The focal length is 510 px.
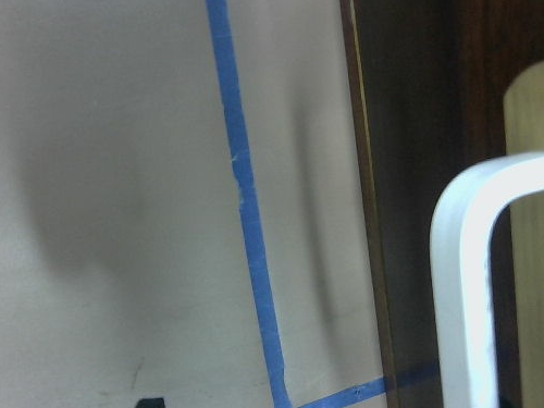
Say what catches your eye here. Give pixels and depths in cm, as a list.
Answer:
- bent metal handle [466,323]: 13.6 cm

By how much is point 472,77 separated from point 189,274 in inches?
6.34

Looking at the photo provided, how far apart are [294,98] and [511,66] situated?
0.119 m

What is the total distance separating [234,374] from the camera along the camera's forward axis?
0.279m

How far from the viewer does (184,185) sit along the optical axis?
0.830 ft

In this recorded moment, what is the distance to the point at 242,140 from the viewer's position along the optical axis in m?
0.259

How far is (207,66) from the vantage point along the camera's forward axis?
0.247m

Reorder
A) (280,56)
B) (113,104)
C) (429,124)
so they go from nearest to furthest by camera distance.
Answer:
(429,124) → (113,104) → (280,56)

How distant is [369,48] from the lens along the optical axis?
0.248m

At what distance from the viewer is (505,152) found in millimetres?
176

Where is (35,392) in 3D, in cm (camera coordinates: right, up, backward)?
(-11.5, -9.2, -24.7)

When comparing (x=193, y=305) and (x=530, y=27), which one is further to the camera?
(x=193, y=305)

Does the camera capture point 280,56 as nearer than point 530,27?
No

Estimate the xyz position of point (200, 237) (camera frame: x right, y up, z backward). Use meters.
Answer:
(-0.036, -0.017, -0.260)

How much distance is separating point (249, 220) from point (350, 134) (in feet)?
0.238

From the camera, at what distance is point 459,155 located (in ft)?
0.651

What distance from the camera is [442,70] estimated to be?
199 mm

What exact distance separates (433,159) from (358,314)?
0.120m
